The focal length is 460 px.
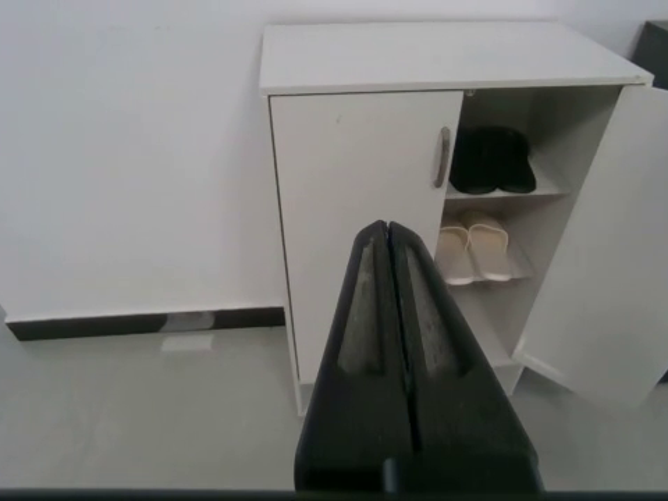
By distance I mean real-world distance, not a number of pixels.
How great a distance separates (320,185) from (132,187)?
460 millimetres

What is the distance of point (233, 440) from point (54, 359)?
1.622 feet

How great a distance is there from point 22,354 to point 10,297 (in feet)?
0.51

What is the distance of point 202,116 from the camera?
0.80 m

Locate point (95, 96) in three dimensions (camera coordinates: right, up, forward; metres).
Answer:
(-0.396, 0.256, 0.769)

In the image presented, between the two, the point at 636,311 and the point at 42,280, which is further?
the point at 42,280

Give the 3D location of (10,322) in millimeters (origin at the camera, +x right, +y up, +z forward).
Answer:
(-759, -169, 1082)

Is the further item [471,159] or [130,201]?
[130,201]

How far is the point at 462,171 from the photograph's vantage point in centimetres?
71.3

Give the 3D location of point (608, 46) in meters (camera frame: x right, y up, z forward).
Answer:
(0.479, 0.355, 0.765)

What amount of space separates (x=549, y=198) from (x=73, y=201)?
88.4 cm

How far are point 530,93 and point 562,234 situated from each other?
266mm

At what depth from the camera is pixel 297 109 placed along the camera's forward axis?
21.17 inches

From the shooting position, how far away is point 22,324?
1095 mm

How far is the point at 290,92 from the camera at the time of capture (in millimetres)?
523

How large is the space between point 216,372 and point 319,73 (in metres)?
0.76

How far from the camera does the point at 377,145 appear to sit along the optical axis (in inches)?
22.64

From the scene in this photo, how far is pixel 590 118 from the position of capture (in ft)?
2.10

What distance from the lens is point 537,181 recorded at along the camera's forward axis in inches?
28.13

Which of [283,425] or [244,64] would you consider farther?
[283,425]

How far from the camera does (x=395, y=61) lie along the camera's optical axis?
580 millimetres
